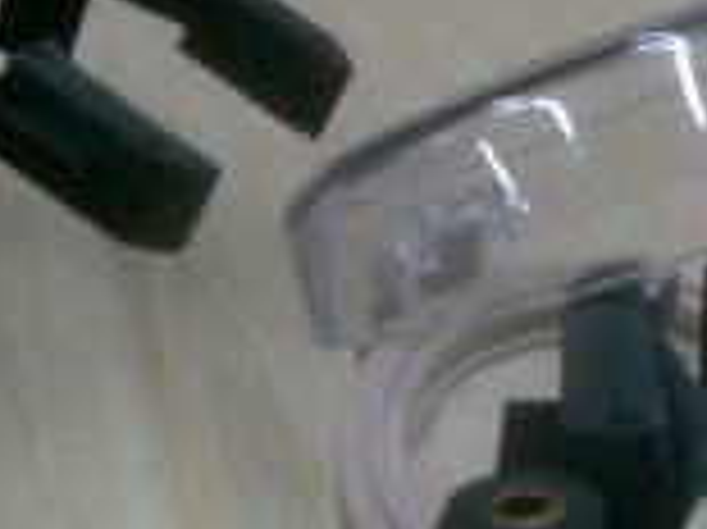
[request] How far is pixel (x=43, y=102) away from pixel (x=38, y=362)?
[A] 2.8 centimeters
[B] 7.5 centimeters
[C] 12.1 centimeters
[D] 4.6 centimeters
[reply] C
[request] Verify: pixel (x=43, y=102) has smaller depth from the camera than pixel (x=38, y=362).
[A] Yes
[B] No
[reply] A
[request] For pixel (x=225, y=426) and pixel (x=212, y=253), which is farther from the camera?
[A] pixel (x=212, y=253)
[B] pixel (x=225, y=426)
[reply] A
